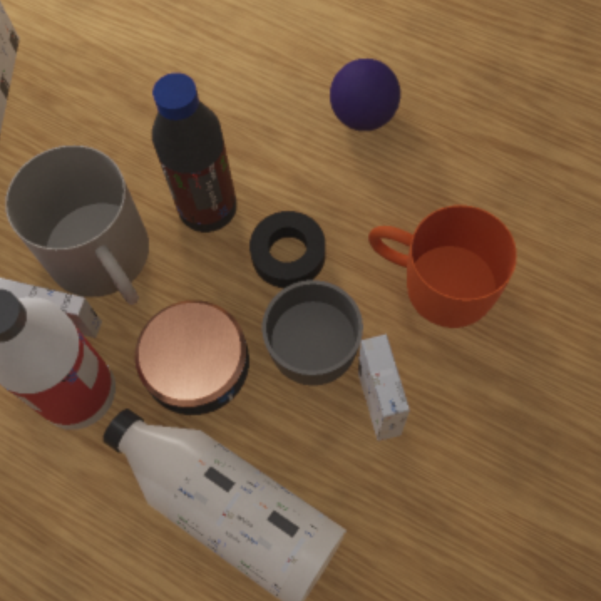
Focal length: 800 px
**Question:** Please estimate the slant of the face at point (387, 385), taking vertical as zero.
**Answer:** 90 degrees

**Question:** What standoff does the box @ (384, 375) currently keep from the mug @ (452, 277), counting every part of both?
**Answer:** 5.1 cm

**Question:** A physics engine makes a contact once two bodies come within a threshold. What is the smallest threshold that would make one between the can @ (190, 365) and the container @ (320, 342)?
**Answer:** 1.4 cm

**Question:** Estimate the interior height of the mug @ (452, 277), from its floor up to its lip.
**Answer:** 6.2 cm

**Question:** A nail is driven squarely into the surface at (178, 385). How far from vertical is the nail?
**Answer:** 0 degrees

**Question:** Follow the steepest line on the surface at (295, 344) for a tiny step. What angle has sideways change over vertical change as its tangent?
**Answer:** 90 degrees

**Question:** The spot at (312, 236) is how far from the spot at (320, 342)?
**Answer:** 8.9 cm

